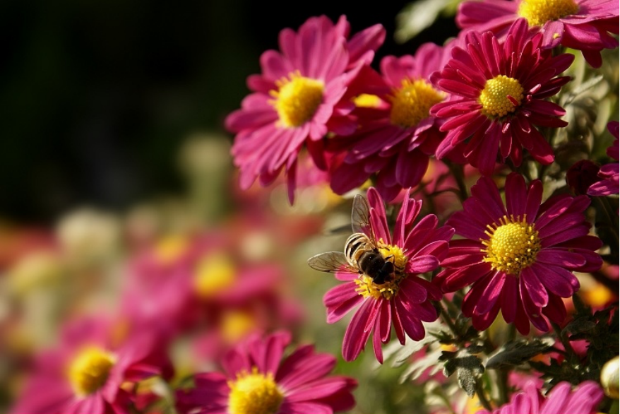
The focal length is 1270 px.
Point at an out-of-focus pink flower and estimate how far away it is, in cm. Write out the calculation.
Location: (299, 99)
Opposite edges: (240, 184), (349, 27)
Size in the image = sqrt((349 - 240)^2 + (184 - 27)^2) = 191 px
Real size ≈ 5.1 cm
Distance from the camera = focal length * real size / size in the image = 1270 * 5.1 / 191 = 33.9 cm
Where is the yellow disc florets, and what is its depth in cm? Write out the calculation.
Location: (511, 244)
Opposite edges: (493, 268), (527, 222)
Size in the image = sqrt((527 - 493)^2 + (268 - 222)^2) = 57 px
Real size ≈ 1.3 cm
Distance from the camera = focal length * real size / size in the image = 1270 * 1.3 / 57 = 29.0 cm
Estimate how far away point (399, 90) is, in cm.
32.7
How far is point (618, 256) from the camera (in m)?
0.309
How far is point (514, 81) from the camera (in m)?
0.289
